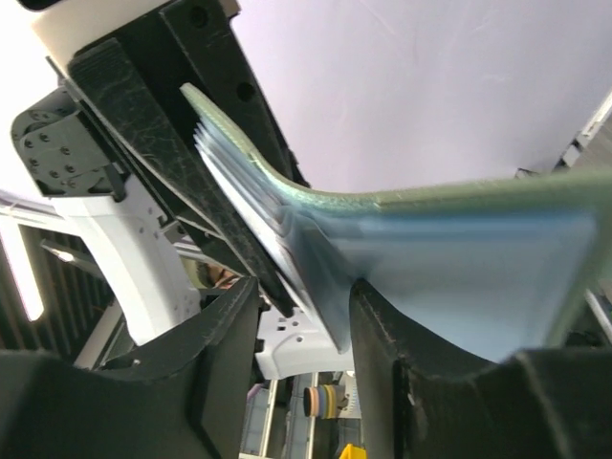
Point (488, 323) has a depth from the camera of 14.6 cm.
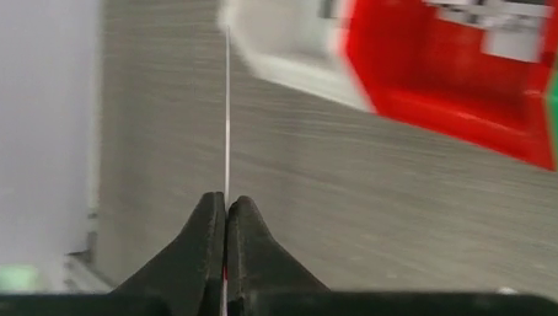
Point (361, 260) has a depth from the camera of 41.7 cm.
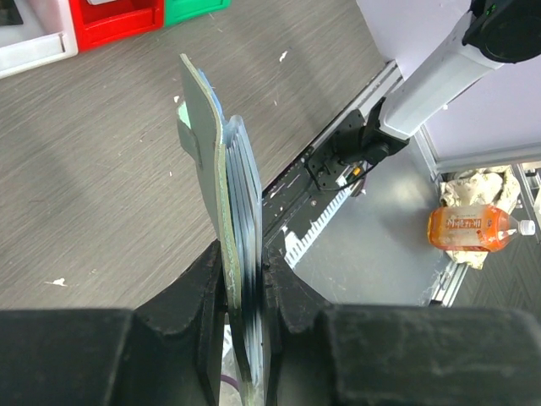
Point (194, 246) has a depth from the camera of 50.7 cm.
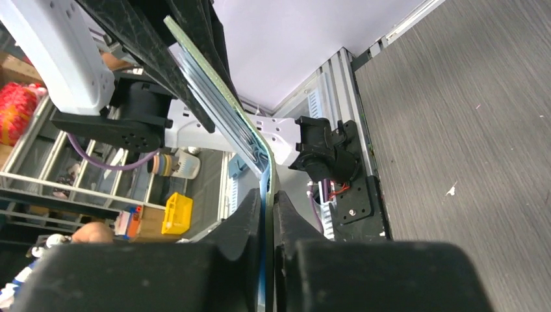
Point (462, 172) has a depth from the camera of 37.0 cm.
